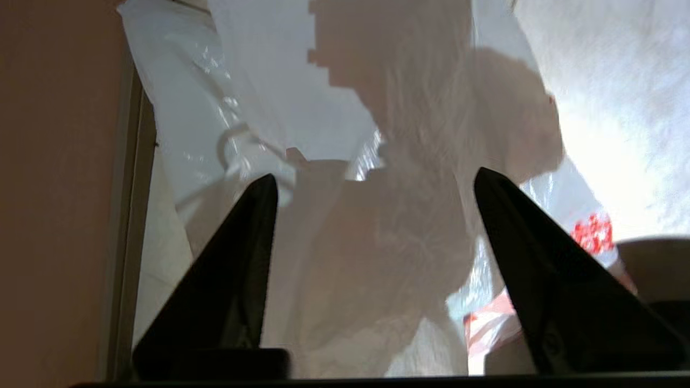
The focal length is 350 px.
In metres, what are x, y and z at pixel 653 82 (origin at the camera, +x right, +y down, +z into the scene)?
(0.231, -0.088, 0.256)

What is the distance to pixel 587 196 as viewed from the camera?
0.921ft

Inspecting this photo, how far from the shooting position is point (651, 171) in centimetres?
26.9

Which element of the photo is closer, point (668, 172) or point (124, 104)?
point (668, 172)

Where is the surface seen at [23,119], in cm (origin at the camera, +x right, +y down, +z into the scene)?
(-24.7, -6.4, 27.9)

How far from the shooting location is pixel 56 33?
28.1 cm

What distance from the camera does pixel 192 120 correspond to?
1.003 ft

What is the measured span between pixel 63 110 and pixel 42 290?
175mm

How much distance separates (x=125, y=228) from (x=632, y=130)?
20.01 inches

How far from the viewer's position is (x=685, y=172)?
0.865 feet

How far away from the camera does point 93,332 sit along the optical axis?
1.395 feet

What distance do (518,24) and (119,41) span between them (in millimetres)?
352

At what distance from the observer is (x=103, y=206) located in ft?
1.25

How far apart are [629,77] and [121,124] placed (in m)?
0.46

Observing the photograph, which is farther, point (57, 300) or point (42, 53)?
point (57, 300)

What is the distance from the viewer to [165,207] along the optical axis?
0.44 m

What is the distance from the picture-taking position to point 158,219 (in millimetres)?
442

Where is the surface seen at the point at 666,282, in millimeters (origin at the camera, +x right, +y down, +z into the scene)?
(257, 63, 274)

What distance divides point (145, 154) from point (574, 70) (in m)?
0.43

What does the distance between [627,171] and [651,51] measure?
0.287 ft

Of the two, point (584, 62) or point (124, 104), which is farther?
point (124, 104)
